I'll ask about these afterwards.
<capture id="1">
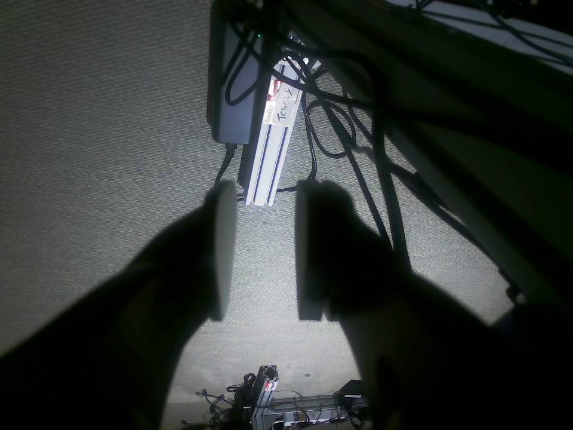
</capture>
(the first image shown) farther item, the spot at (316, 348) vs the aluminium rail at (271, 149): The spot at (316, 348).
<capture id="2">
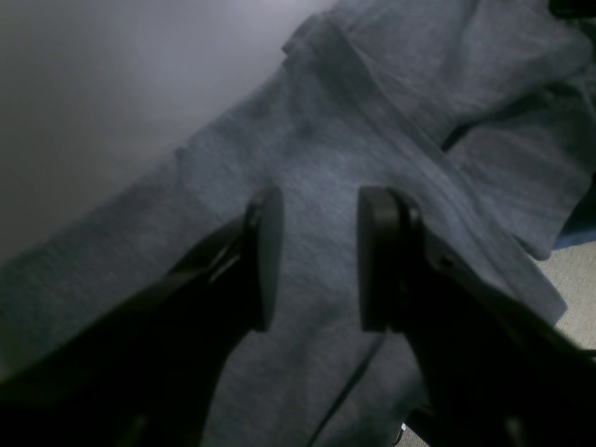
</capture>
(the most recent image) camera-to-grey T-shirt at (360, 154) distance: 214 millimetres.
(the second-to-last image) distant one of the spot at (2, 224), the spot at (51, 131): The spot at (2, 224).
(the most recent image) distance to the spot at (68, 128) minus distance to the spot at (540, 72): -48 millimetres.
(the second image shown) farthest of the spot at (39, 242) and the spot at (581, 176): The spot at (581, 176).
